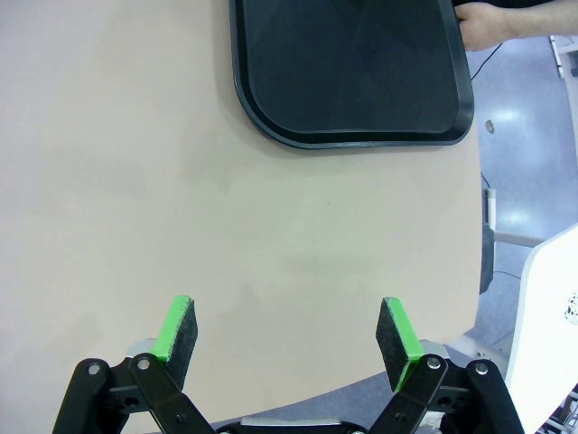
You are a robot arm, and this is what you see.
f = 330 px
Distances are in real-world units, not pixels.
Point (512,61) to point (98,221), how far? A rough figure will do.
I'd say 2.42 meters.

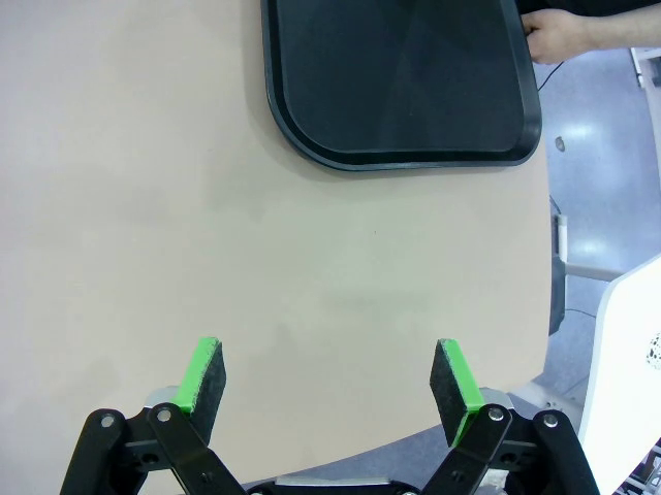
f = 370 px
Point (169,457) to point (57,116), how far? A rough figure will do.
I'd say 0.24 meters.

